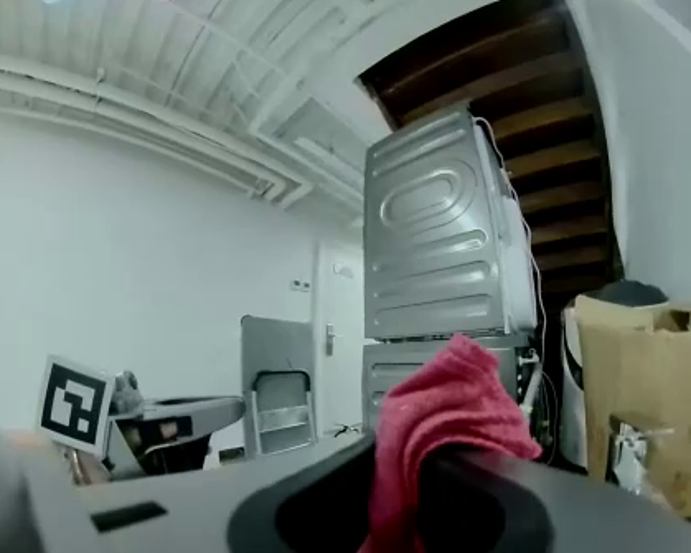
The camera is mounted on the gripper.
depth from camera for the point at (223, 235)
Report lengths in meters. Digits only. -> 2.03
I want the one farther from the camera, the point at (177, 347) or the point at (223, 203). -> point at (223, 203)
Along the viewing direction, how far away is the point at (297, 246) (meters)? Digits only. -> 2.52
If I'm looking through this camera, how far away is the point at (221, 175) (meters)? Digits only. -> 1.99
